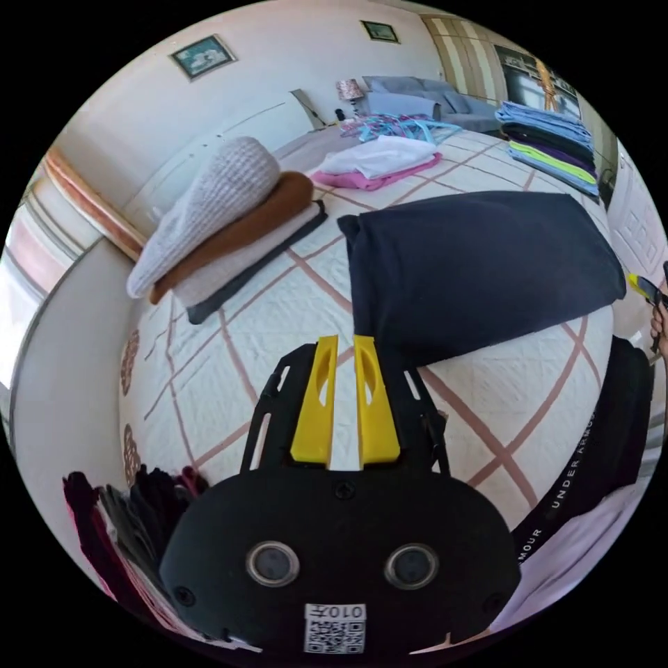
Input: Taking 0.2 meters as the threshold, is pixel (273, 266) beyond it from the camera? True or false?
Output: True.
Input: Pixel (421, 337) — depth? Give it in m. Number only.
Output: 0.257
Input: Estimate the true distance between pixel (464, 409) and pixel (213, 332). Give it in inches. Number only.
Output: 20.8
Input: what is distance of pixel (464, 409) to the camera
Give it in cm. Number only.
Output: 20.8
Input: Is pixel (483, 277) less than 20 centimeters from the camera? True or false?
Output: False.
